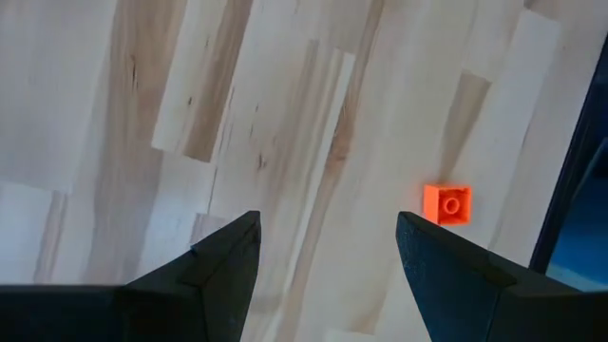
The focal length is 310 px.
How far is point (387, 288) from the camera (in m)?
0.278
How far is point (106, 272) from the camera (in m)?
0.231
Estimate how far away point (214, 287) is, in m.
0.063
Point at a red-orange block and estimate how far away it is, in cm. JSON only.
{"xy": [448, 199], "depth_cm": 25.1}
